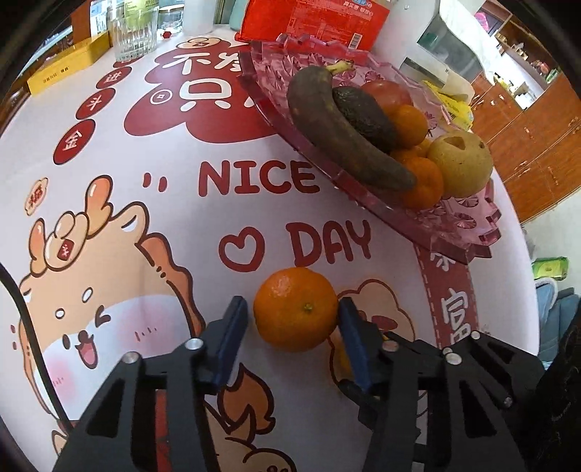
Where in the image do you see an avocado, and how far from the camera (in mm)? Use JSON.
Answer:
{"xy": [363, 112], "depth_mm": 144}

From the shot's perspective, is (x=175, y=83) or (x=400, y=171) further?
(x=175, y=83)

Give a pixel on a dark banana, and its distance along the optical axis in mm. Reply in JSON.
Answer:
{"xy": [345, 134], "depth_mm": 128}

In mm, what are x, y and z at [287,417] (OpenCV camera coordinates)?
(-1, 106, 109)

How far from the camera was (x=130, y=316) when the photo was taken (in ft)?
0.344

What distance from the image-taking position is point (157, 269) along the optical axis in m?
0.120

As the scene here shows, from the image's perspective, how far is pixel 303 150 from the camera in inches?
3.59

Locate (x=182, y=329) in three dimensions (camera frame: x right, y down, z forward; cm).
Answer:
(-6.2, 4.9, 11.3)

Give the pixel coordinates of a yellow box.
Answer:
(69,67)

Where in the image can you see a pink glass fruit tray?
[457,221]

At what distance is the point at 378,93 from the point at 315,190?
126 millimetres

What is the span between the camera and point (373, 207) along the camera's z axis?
92 mm

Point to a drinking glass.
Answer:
(133, 31)

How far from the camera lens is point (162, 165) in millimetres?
143

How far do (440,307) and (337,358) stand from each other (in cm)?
11.8

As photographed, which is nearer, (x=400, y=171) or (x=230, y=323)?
(x=230, y=323)

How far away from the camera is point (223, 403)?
10.3 cm

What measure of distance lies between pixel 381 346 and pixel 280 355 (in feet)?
0.225

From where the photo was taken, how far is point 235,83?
0.657ft

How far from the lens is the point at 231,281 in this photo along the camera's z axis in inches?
5.16

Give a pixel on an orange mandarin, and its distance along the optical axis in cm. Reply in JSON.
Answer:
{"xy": [296, 309], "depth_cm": 10.1}

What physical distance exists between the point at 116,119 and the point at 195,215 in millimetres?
153
